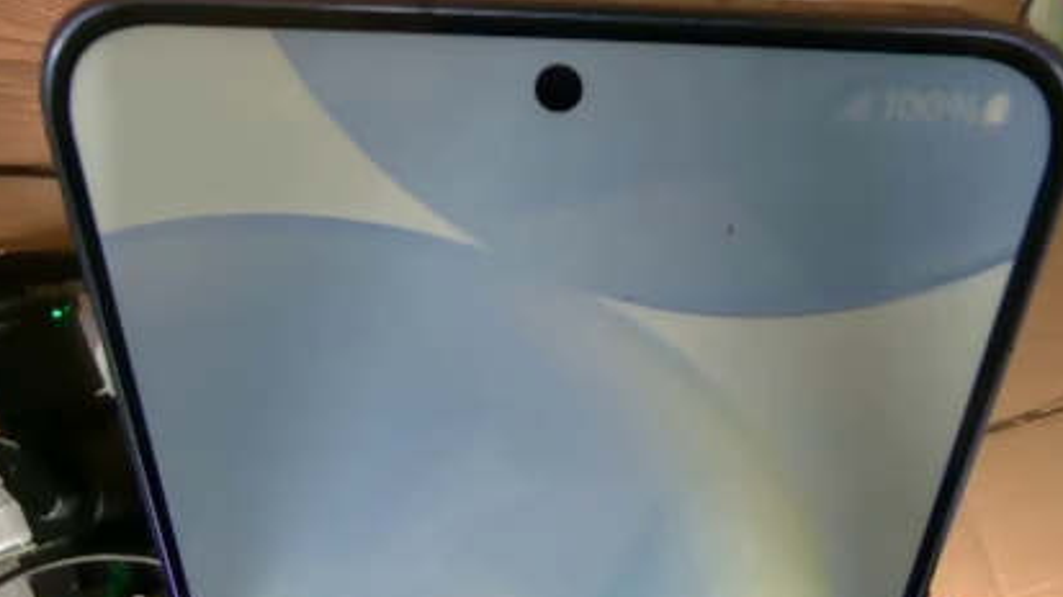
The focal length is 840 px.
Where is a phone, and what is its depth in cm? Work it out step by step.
Position in the image: (559, 261)
Edges: (118, 393), (990, 397)
Span in pixels = √((990 − 118)² + (397 − 393)²) = 872 px
Physical span ≈ 7.5 cm
Depth = focal length × physical span ÷ span in pixels = 840 × 7.5 ÷ 872 = 7.2 cm
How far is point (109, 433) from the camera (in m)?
0.469
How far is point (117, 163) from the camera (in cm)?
6.4
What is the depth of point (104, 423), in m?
0.473
